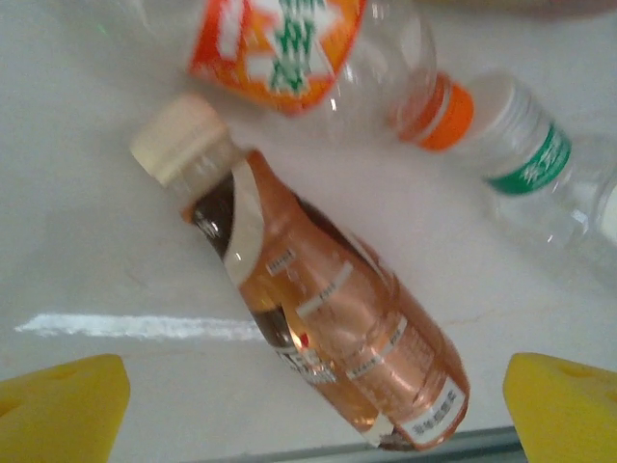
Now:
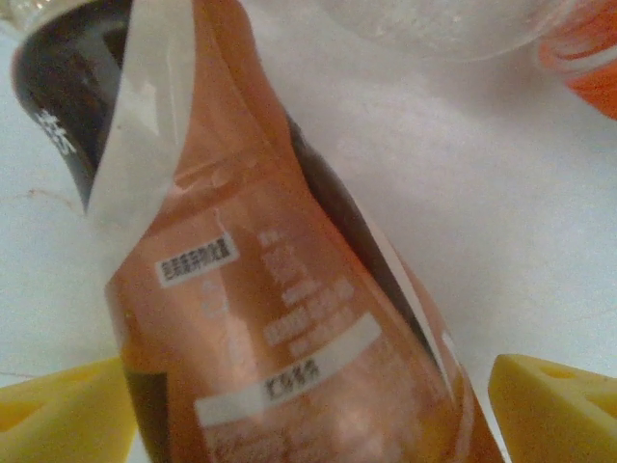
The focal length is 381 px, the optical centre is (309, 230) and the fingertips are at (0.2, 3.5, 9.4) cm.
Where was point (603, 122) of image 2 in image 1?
[432, 155]
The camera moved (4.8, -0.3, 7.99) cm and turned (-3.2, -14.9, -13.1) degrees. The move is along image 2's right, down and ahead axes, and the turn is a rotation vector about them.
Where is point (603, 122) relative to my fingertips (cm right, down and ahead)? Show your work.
Same point in image 1: (432, 155)
Lens distortion: small
Corrected for the turn = (432, 155) rotated by (3.2, 14.9, 13.1) degrees = (576, 168)
Shift in y = 168 - 122 = 46 px
Pixels from centre = 168 - 230 = -62 px
Depth = (focal length * move down - pixels from centre * move ahead) / shift = (381 * (-0.3) - (-62) * 7.99) / 46 = (-114.3 - (-495.38)) / 46 = 381.08 / 46 = 8.3 cm
Right of the camera = (x - centre x) * depth / focal length = (603 - 309) * 8.3 / 381 = 6.4 cm
Down from the camera = (y - centre y) * depth / focal length = (122 - 230) * 8.3 / 381 = -2.4 cm
From the fingertips = (right, down, depth) - fingertips = (6.4, -2.4, 8.3) - (0.2, 3.5, 9.4) = (6.2, -5.9, -1.1) cm
Between the fingers? no
